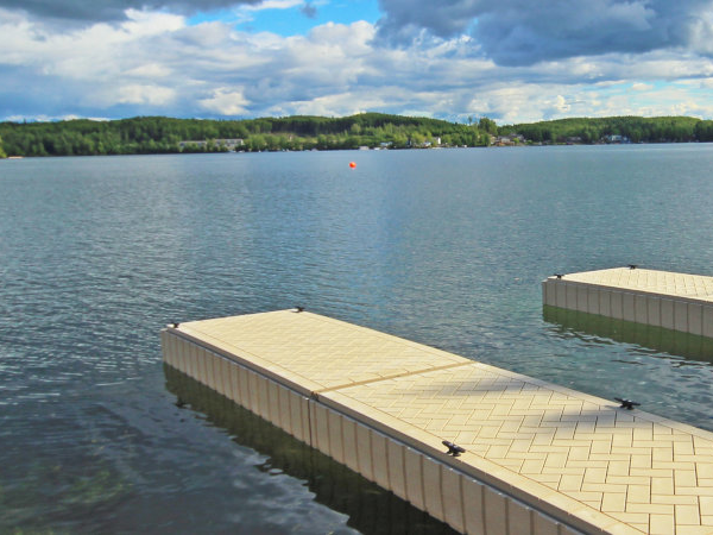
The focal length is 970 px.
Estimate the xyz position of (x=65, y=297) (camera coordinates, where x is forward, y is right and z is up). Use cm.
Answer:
(2026, -556, -60)

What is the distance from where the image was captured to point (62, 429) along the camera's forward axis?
11.4 meters

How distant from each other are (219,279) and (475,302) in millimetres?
6730

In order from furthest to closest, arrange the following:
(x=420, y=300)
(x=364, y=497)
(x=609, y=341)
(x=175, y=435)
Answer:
1. (x=420, y=300)
2. (x=609, y=341)
3. (x=175, y=435)
4. (x=364, y=497)

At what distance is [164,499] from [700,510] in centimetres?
502

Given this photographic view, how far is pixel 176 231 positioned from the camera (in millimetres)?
34220

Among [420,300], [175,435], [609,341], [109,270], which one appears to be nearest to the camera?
[175,435]

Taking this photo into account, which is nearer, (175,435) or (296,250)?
(175,435)

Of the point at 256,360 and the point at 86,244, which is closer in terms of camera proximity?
the point at 256,360

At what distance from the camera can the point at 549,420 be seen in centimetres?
817

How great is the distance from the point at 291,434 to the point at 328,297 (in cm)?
889

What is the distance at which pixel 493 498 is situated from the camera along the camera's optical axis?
21.9 feet

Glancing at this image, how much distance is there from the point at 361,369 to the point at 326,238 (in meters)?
19.6

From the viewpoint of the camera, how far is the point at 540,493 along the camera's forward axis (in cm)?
630

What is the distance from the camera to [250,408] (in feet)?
36.7

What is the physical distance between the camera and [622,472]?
6642mm

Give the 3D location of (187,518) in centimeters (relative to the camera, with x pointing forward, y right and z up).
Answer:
(857, -139, -213)

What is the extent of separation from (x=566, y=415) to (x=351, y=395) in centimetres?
218

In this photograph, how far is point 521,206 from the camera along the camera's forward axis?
40.8 meters

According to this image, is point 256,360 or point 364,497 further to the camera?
point 256,360

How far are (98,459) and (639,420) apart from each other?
216 inches

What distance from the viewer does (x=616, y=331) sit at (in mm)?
14350

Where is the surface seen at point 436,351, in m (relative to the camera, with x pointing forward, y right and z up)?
(11.32, 0.95, -0.98)
